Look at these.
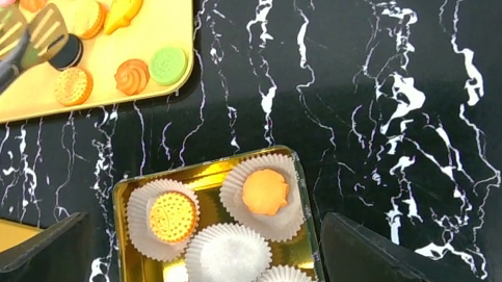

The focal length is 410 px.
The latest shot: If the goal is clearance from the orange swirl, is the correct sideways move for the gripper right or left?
Right
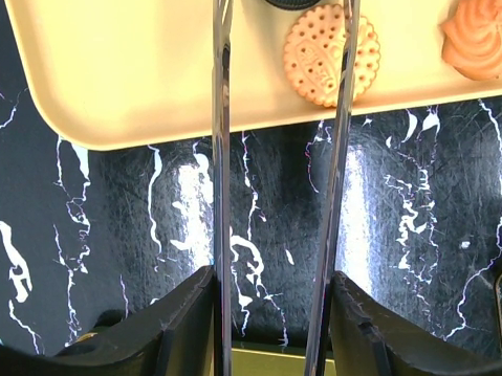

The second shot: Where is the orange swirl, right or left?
Right
